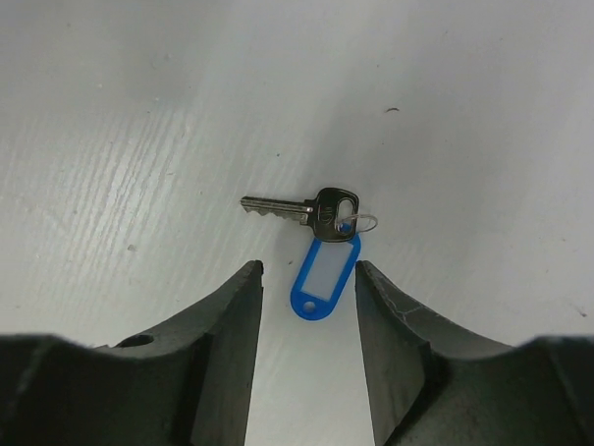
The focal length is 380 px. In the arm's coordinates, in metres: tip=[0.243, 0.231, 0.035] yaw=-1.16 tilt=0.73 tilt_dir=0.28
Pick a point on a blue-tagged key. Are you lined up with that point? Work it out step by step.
Blue-tagged key: pixel (312, 206)
Going straight down, the gripper lands at: (302, 251)
Error right in the image: about 0.004 m
Error up in the image: about 0.021 m
Image right, in the arm's axes = (cos(yaw), sin(yaw)) = (cos(-1.16), sin(-1.16)) = (0.399, -0.917)
Image up, in the arm's axes = (-sin(yaw), cos(yaw)) = (0.917, 0.399)
Move = error right * image right + error up * image up = 0.004 * (0.399, -0.917) + 0.021 * (0.917, 0.399) = (0.021, 0.005) m
New position = tip + move = (0.243, 0.231) + (0.021, 0.005) = (0.264, 0.236) m
Distance to move = sqrt(0.021^2 + 0.005^2) = 0.022 m
Lined up (within 0.02 m)? 0.022 >= 0.02, so no
